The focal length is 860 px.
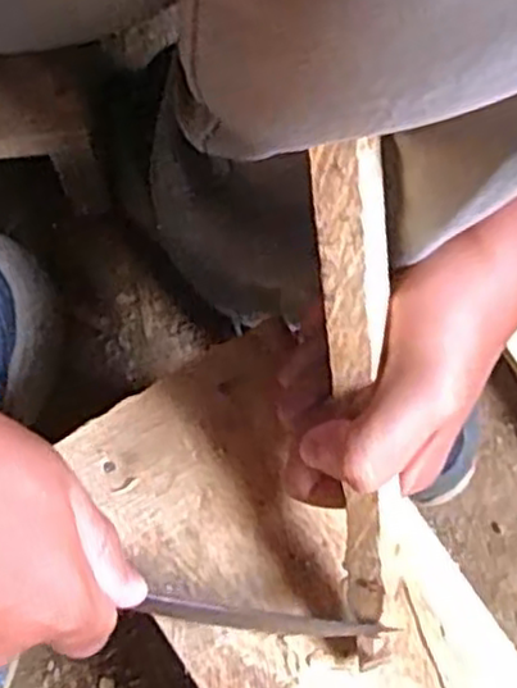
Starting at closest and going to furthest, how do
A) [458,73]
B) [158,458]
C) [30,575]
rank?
[458,73] < [30,575] < [158,458]

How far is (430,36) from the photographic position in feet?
0.52

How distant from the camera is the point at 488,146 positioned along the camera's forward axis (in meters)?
0.25

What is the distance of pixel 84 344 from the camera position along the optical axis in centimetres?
52.2

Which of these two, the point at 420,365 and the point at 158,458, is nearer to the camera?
the point at 420,365

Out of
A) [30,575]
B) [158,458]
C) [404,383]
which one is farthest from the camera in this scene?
[158,458]

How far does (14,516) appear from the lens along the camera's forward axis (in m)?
0.23

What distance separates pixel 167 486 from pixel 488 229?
163 mm

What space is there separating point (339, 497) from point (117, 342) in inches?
9.78

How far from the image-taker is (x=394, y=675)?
0.33 metres

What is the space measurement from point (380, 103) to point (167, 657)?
0.36 meters

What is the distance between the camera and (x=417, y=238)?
0.28m

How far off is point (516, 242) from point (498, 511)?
0.810 feet

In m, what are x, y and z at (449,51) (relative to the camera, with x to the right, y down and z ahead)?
(0.034, -0.052, 0.162)

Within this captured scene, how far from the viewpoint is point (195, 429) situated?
36.4 centimetres

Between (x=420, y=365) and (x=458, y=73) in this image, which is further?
(x=420, y=365)

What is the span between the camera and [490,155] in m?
0.25

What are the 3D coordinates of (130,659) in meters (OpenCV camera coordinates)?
(-0.071, 0.175, 0.459)

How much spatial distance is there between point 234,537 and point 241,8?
0.732 feet

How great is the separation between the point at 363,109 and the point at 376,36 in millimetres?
31

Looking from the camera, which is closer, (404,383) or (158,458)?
(404,383)

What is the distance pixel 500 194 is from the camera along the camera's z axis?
0.25m

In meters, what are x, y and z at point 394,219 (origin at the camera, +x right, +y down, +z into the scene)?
(0.044, -0.039, 0.286)
